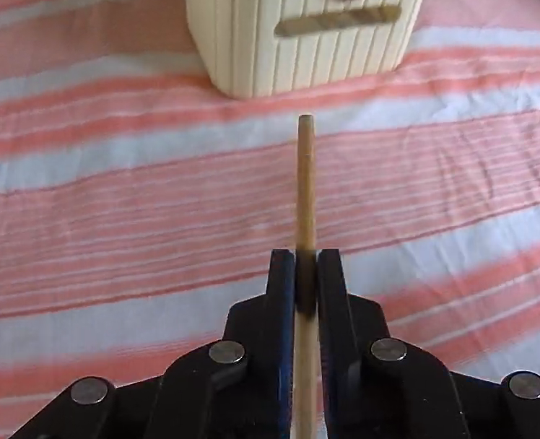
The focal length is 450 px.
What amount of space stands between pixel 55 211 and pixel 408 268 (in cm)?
20.8

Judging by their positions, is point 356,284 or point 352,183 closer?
point 356,284

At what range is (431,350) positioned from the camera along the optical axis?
0.718 feet

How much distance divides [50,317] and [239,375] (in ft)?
0.592

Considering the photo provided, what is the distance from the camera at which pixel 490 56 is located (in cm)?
35.3

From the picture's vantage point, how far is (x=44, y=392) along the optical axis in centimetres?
19.4

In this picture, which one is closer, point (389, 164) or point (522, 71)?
point (389, 164)

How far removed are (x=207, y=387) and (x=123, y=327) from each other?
16.5 centimetres

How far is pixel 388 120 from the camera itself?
303mm

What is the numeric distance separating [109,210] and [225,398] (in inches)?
7.86

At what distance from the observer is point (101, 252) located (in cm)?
23.6

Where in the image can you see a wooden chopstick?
(305,178)

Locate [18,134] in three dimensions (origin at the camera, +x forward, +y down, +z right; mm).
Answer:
(269, -52, -174)

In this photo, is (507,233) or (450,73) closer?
(507,233)

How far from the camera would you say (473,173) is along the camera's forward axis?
284 millimetres

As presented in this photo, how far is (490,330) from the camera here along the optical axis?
226mm

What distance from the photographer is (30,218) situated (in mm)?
241

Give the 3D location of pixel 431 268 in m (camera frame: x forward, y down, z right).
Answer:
(0.247, 0.030, 0.092)
